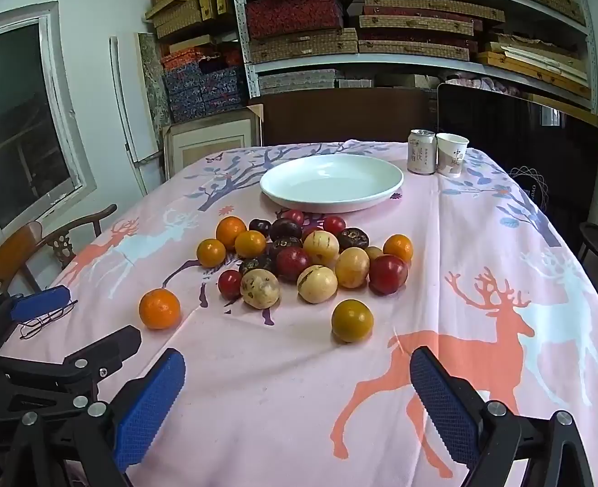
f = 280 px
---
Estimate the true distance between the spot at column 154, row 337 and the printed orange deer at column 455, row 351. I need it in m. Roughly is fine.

It's about 0.27 m.

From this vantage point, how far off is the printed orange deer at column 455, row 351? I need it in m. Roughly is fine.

That's 0.19 m.

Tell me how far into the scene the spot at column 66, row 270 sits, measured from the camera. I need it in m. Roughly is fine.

I'd say 0.36 m.

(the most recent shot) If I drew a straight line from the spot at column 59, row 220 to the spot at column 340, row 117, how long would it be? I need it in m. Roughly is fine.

Approximately 1.47 m.

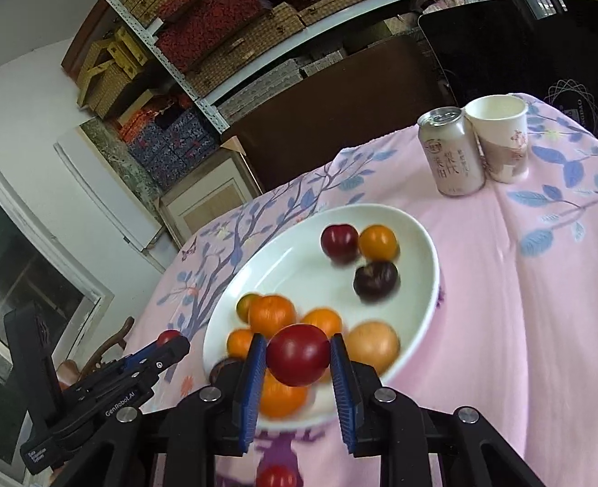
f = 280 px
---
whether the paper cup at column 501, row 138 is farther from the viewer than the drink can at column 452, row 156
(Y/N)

N

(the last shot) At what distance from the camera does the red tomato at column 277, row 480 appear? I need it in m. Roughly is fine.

Depth: 0.14 m.

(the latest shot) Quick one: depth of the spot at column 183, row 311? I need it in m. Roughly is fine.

The depth is 0.45 m.

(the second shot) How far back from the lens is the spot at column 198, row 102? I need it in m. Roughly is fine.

1.08 m.

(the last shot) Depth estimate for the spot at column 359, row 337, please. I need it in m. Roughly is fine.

The camera is 0.19 m from the spot at column 359, row 337.

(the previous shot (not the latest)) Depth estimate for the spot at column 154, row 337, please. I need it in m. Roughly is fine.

0.24 m, roughly.

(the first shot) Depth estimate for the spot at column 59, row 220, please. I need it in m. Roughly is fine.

The depth is 1.02 m.

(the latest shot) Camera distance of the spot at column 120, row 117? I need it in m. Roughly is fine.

Approximately 1.25 m.

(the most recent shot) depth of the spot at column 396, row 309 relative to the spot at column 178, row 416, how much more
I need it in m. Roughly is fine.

0.16 m more distance.

